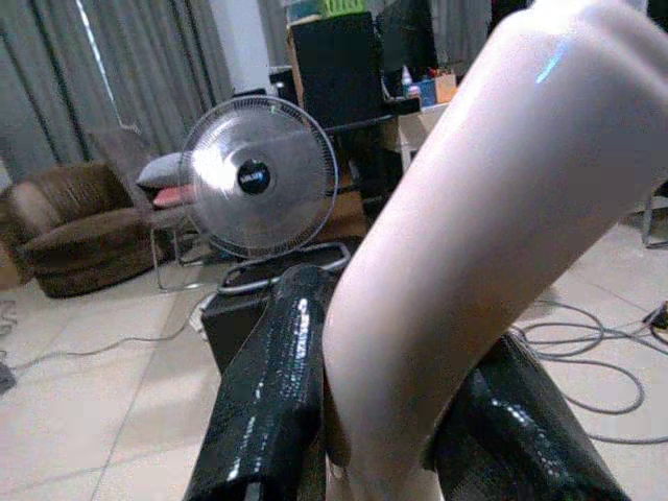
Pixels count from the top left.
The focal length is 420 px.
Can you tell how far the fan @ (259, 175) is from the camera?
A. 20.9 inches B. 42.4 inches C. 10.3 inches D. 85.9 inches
B
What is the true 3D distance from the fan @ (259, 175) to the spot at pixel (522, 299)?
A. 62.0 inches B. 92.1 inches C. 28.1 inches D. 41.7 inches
D
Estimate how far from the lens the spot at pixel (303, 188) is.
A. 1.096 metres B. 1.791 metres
A
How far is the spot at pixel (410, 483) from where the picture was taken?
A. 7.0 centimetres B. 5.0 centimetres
A
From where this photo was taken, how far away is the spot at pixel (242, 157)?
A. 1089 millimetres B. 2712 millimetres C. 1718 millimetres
A
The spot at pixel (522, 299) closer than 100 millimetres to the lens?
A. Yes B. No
A
